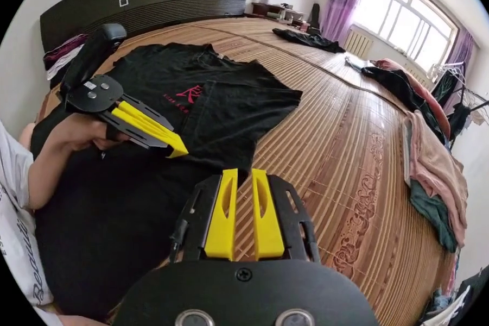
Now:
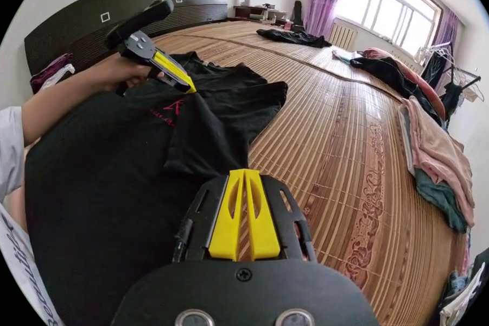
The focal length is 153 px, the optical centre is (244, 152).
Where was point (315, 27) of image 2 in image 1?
[331, 32]
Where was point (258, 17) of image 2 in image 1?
[275, 16]
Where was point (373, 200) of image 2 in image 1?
[365, 202]
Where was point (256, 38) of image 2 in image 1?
[272, 37]
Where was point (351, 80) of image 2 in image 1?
[360, 88]
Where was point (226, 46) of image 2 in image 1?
[241, 42]
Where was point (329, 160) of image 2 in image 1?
[328, 160]
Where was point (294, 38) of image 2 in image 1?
[309, 41]
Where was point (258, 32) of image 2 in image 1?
[274, 31]
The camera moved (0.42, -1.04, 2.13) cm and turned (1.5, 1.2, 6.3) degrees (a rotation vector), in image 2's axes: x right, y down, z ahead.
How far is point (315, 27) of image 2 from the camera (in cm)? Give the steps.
Same point in image 1: (331, 32)
Lens distortion: too large to triangulate
Depth by eye ≈ 281.4 cm
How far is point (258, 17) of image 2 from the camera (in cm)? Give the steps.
Same point in image 1: (275, 16)
Lens distortion: too large to triangulate
Depth by eye ≈ 164.9 cm
